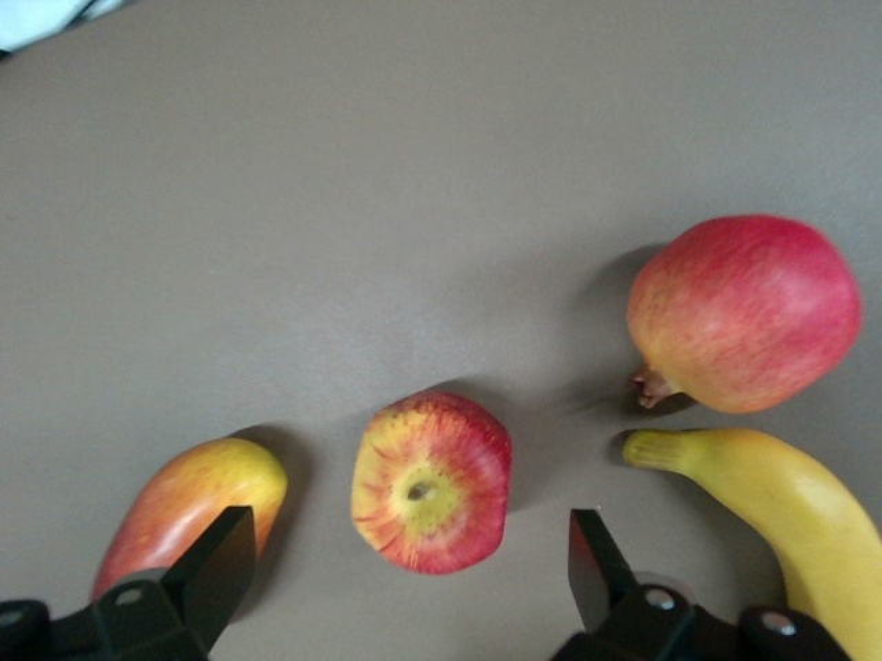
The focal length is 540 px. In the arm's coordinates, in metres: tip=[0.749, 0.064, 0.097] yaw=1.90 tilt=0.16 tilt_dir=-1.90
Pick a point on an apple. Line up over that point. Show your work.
Apple: at (430, 479)
Spot straight below the gripper: (431, 501)
Gap right in the image ≈ 0.000 m
Gap up in the image ≈ 0.009 m
Image right, in the arm's axes = (cos(yaw), sin(yaw)) = (cos(1.90), sin(1.90)) = (-0.323, 0.946)
Image up, in the arm's axes = (-sin(yaw), cos(yaw)) = (-0.946, -0.323)
Move = gap right * image right + gap up * image up = 0.000 * (-0.323, 0.946) + 0.009 * (-0.946, -0.323) = (-0.009, -0.003) m
New position = tip + move = (0.749, 0.064) + (-0.009, -0.003) = (0.740, 0.061) m
Distance to move = sqrt((-0.009)^2 + (-0.003)^2) = 0.009 m
Lined up already (within 0.02 m)? 0.009 < 0.02, so yes
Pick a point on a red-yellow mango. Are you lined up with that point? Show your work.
Red-yellow mango: at (186, 511)
Spot straight below the gripper: (431, 501)
Gap right in the image ≈ -0.110 m
Gap up in the image ≈ -0.010 m
Image right, in the arm's axes = (cos(yaw), sin(yaw)) = (cos(1.90), sin(1.90)) = (-0.323, 0.946)
Image up, in the arm's axes = (-sin(yaw), cos(yaw)) = (-0.946, -0.323)
Move = gap right * image right + gap up * image up = -0.110 * (-0.323, 0.946) + (-0.010) * (-0.946, -0.323) = (0.045, -0.101) m
New position = tip + move = (0.749, 0.064) + (0.045, -0.101) = (0.794, -0.037) m
Distance to move = sqrt(0.045^2 + (-0.101)^2) = 0.111 m
Lined up (within 0.02 m)? 0.111 >= 0.02, so no
